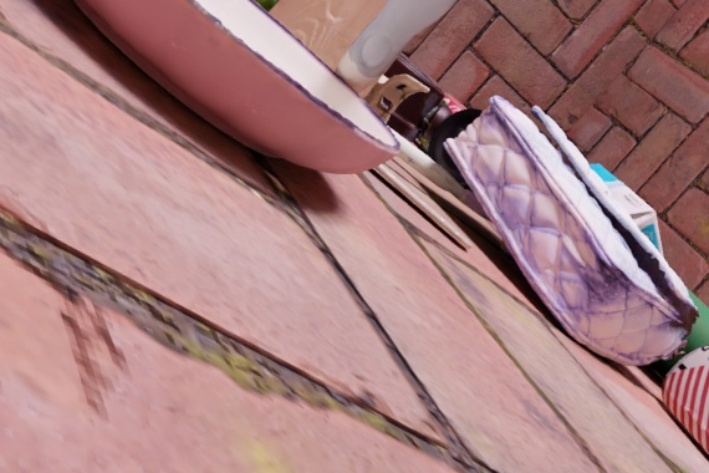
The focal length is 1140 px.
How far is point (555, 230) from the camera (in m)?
0.756
